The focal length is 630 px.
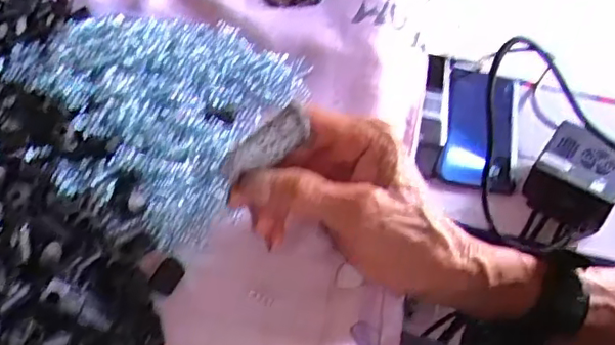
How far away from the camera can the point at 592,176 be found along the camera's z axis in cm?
54.8

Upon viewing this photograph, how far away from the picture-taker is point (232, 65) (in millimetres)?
431

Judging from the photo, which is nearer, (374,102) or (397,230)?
(397,230)

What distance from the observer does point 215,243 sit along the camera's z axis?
0.356 m

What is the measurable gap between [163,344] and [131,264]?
0.159 feet

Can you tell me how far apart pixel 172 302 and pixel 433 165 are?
1.090ft

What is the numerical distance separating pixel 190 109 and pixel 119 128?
0.147ft

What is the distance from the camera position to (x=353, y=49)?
466mm

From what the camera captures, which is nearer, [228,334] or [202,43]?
[228,334]

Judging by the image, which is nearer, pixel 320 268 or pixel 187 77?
pixel 320 268

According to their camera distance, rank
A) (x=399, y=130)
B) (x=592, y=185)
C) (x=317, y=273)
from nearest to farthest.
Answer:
1. (x=317, y=273)
2. (x=399, y=130)
3. (x=592, y=185)

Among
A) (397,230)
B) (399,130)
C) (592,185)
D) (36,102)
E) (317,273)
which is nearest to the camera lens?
(397,230)

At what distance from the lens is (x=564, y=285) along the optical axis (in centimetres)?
35.5

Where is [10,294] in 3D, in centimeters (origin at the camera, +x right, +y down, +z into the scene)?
(-13.8, 5.6, 29.0)

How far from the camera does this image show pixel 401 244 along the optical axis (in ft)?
0.986

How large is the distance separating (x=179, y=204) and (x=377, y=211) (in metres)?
0.126

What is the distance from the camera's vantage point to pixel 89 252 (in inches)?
12.54

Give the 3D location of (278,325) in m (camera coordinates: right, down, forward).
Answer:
(-0.015, 0.078, 0.320)

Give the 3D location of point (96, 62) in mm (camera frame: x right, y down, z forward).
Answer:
(-138, -72, 412)

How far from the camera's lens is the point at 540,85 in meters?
0.689

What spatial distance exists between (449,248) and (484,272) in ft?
0.099

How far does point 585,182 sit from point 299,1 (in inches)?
11.35

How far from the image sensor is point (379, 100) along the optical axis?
1.456ft
